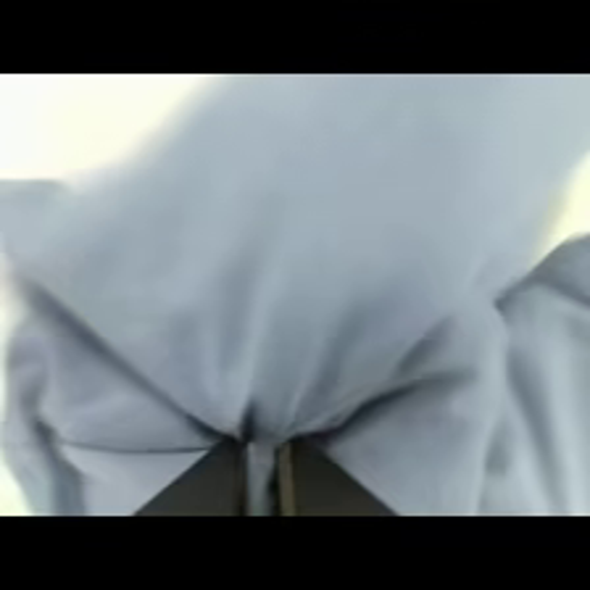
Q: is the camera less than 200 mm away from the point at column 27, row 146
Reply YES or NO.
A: NO
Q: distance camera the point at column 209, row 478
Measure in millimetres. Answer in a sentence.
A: The point at column 209, row 478 sits about 151 mm away.
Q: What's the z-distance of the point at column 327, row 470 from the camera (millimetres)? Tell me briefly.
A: Looks like 157 mm.
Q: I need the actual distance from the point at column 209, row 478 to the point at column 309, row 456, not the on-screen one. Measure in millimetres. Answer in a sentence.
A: My estimate is 32 mm.
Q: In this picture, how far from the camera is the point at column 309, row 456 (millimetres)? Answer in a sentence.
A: That's 168 mm.
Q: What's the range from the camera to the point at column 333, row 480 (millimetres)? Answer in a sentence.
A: The point at column 333, row 480 sits about 149 mm away.
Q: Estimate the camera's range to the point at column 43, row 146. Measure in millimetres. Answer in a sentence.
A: It's 263 mm away.
